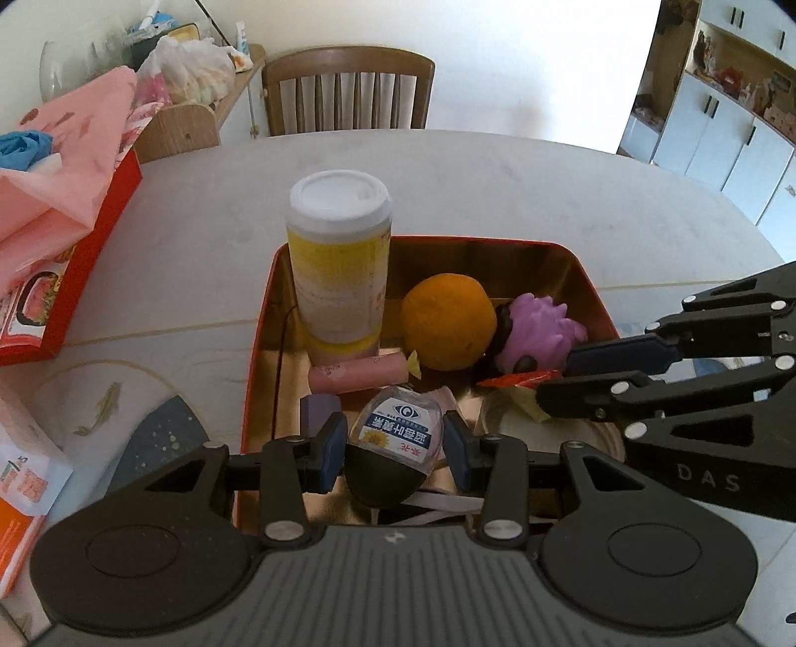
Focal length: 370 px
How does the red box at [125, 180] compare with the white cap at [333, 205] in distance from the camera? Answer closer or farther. farther
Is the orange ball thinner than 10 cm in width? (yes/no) yes
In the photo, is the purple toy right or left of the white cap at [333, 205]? right
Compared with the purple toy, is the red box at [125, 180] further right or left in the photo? left
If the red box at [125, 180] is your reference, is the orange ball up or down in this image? down
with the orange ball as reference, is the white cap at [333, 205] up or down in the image up
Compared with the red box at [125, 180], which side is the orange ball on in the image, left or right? right
